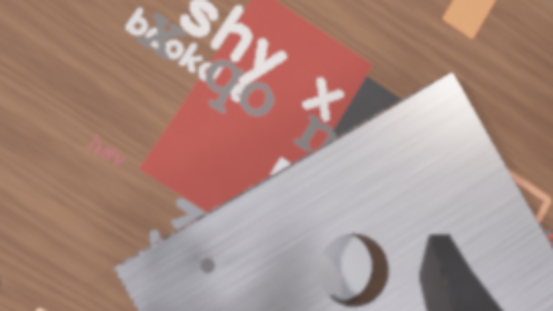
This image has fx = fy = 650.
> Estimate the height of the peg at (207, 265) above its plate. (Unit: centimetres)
2
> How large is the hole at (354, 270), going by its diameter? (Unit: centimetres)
2
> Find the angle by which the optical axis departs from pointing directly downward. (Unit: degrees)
11
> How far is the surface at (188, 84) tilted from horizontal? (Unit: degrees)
0
